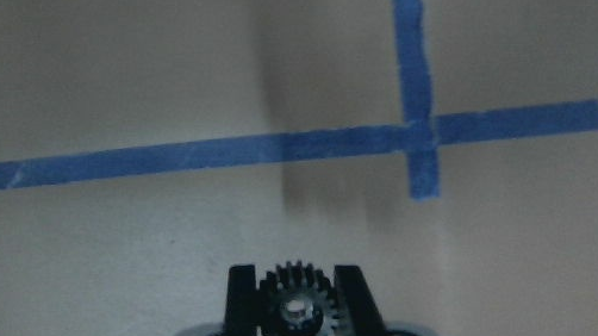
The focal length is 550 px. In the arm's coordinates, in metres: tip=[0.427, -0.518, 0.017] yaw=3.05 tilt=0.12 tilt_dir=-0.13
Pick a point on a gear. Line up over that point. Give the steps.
Gear: pixel (298, 306)
Where the gripper would land: (294, 300)
Error right in the picture ≈ 0.001 m
Error up in the picture ≈ -0.006 m
Picture right, in the arm's axes = (cos(yaw), sin(yaw)) = (cos(3.05), sin(3.05)) = (-0.996, 0.091)
Picture up, in the arm's axes = (-sin(yaw), cos(yaw)) = (-0.091, -0.996)
Move = error right × picture right + error up × picture up = 0.001 × (-0.996, 0.091) + (-0.006) × (-0.091, -0.996) = (0.000, 0.006) m
New position = tip + move = (0.427, -0.518) + (0.000, 0.006) = (0.427, -0.512) m
Length of the move = √(0.000² + 0.006²) = 0.006 m
Already lined up (within 0.02 m)? 0.006 < 0.02, so yes
